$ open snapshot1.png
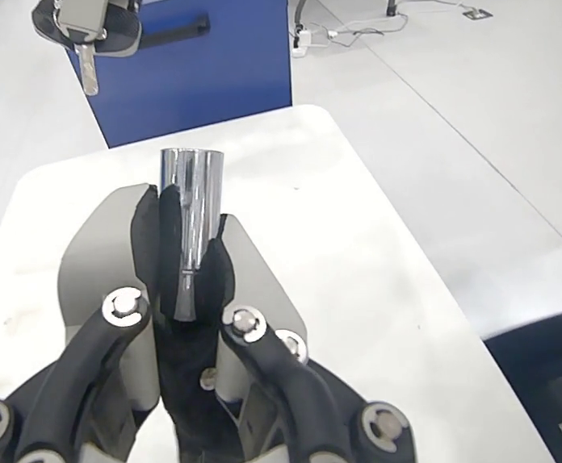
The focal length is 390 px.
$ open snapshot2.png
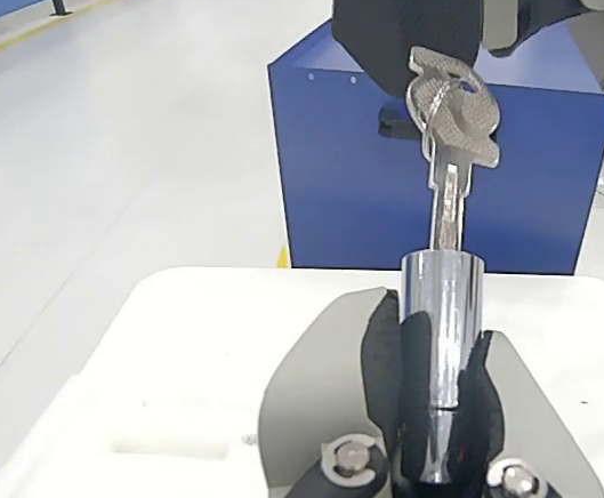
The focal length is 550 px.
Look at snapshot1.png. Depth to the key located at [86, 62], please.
approximately 18.7 cm
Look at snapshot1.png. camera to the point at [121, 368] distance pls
approximately 7.6 cm
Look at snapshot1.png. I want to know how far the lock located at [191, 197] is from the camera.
approximately 11.2 cm
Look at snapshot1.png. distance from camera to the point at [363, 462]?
approximately 7.3 cm
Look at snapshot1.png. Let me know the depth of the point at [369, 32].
approximately 235.5 cm
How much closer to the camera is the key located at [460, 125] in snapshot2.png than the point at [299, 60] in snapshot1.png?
209.5 cm
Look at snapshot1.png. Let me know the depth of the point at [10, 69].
approximately 264.1 cm
